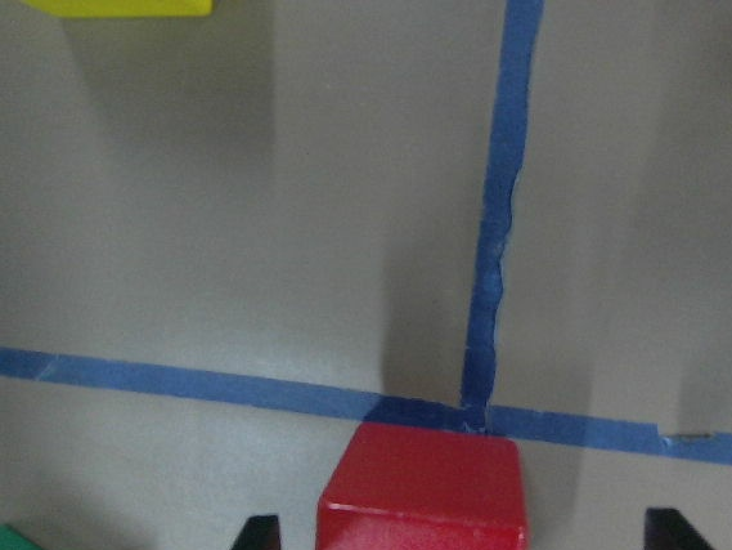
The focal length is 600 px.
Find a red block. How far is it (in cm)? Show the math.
Location: (421, 512)
Endpoints: (318, 519), (526, 528)
Apparent size = sqrt((526 - 318)^2 + (528 - 519)^2) = 208 px
True size ≈ 4.8 cm
Distance = focal length * true size / apparent size = 600 * 4.8 / 208 = 13.8 cm
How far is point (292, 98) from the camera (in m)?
0.171
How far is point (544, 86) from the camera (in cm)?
16.3
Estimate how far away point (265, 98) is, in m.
0.172
